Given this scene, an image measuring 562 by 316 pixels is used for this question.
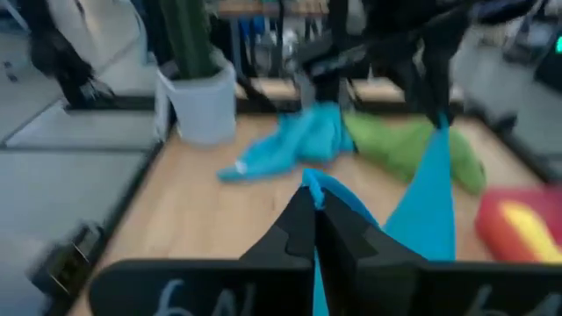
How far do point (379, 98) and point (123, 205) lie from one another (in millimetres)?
637

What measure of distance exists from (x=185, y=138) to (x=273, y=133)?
7.49 inches

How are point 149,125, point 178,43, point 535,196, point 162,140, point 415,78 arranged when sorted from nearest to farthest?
point 415,78
point 535,196
point 178,43
point 162,140
point 149,125

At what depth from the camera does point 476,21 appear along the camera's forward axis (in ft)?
0.78

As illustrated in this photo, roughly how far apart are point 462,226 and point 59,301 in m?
0.56

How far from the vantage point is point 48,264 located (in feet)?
1.08

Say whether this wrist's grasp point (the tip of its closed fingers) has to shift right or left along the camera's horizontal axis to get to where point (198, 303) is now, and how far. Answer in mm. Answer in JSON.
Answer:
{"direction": "left", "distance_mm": 21}

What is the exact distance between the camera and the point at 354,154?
0.59 metres

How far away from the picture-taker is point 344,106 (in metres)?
0.71

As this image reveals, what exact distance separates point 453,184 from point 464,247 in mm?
137

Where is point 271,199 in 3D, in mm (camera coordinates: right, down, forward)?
(-15, 76, 488)

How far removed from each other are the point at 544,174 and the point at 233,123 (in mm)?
603

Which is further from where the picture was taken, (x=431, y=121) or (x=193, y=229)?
(x=193, y=229)

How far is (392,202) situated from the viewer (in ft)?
1.58

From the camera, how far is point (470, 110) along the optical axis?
0.69m

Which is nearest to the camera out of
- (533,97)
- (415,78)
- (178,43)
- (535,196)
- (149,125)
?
(415,78)

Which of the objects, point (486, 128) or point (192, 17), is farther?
point (486, 128)

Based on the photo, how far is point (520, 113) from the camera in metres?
2.54

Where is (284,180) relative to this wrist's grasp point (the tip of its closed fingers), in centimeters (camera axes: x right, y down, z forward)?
(-0.2, 2.8, 41.7)

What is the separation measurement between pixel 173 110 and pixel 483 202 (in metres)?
0.58

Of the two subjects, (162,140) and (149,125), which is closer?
(162,140)

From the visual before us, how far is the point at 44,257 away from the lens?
0.34 meters

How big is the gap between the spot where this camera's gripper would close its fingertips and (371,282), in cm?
6.4

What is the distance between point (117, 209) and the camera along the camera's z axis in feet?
1.51

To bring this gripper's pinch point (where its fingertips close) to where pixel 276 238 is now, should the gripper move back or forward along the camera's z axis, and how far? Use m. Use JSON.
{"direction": "back", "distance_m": 0.040}

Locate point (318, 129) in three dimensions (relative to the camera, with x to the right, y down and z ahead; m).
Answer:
(0.079, -0.054, 0.594)

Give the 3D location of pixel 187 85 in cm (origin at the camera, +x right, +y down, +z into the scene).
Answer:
(-17.1, -12.8, 52.3)
